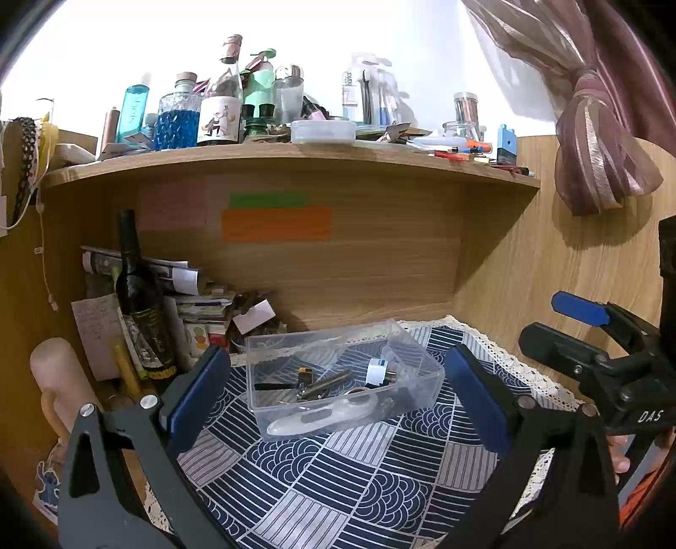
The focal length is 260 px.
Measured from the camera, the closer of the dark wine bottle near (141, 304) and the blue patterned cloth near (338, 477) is the blue patterned cloth.
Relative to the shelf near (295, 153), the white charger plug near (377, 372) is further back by 13.8 cm.
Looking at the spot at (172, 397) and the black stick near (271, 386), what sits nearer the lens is the spot at (172, 397).
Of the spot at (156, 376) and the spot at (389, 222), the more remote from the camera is the spot at (389, 222).
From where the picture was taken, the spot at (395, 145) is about 26.4 cm away.
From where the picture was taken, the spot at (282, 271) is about 49.3 cm away.
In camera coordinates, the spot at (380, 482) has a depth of 21.9 cm.
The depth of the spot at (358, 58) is 36.1 cm.
